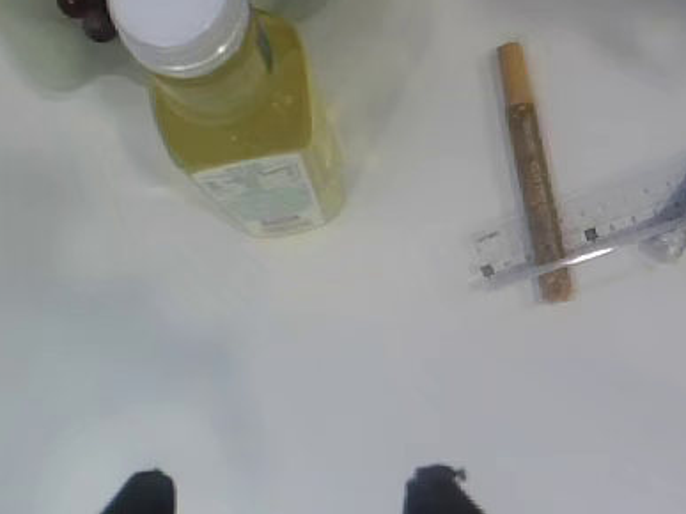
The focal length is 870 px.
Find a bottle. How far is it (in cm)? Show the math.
Pixel: (240, 116)
Endpoints: (155, 111), (302, 50)
Apparent size = √((302 - 155)² + (111 - 50)²) = 159 px
Actual size ≈ 5.8 cm
Distance from the camera = focal length × actual size / apparent size = 870 × 5.8 / 159 = 31.7 cm
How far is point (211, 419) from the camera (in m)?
0.440
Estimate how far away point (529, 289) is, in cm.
42.0
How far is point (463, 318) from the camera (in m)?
0.424
